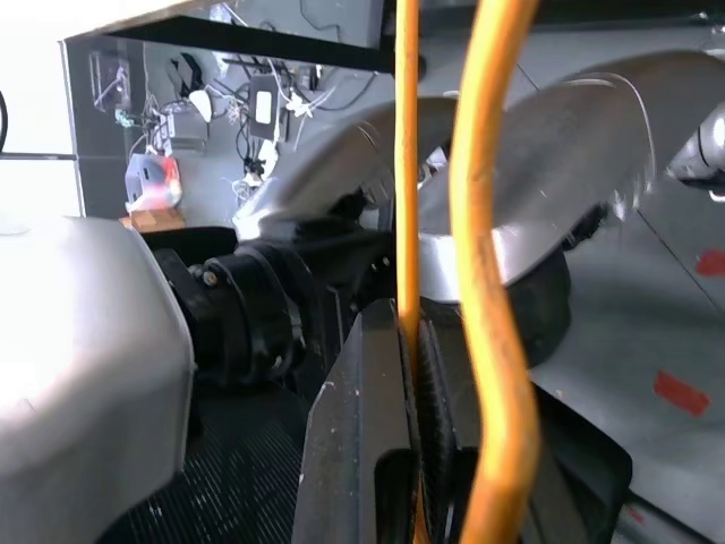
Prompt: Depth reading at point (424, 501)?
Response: I'd say 6.9 cm.

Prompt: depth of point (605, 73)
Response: Somewhere near 28.0 cm.

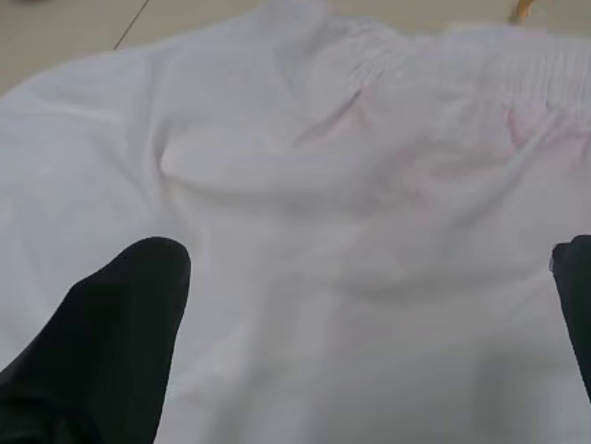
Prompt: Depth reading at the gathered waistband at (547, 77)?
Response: I'd say 23.9 cm.

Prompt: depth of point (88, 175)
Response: Somewhere near 26.6 cm.

